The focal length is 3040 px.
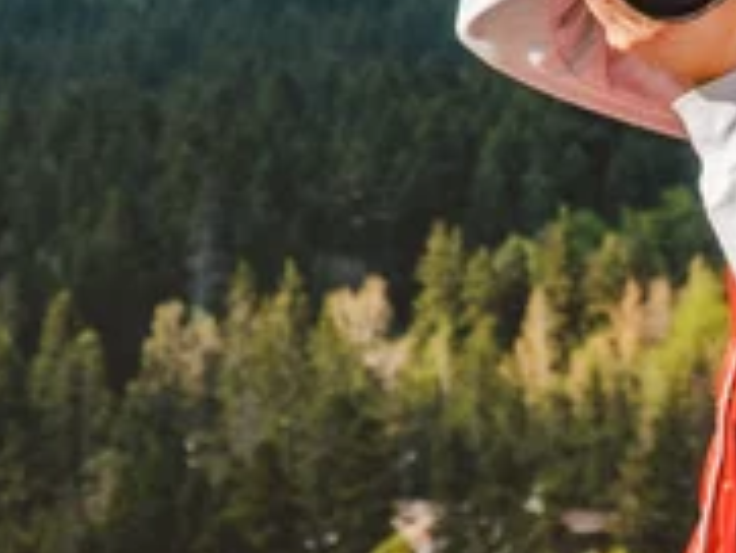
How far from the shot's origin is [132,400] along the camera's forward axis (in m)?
78.5

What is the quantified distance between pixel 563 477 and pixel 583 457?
7.85 ft

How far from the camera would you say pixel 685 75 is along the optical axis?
5138mm

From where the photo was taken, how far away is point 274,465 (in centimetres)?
6252

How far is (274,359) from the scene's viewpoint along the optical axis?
7905 cm

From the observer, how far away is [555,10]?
225 inches

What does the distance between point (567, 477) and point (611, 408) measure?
21.5 ft

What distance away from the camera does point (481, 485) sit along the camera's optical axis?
60.8 meters

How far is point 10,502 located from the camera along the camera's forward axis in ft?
244

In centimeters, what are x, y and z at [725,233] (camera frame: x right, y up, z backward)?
(59, 7, -499)

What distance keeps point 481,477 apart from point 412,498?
608cm

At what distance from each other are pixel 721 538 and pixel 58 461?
72.4 m

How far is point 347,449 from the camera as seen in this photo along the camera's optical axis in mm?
63988

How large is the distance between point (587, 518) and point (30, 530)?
12.3 metres

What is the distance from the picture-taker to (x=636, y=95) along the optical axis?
18.6 ft

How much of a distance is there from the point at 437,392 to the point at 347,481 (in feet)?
45.4

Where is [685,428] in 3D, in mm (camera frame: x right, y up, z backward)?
(6886, -3309, -65994)

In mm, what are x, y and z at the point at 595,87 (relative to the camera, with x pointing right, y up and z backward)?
(432, 359, -5753)
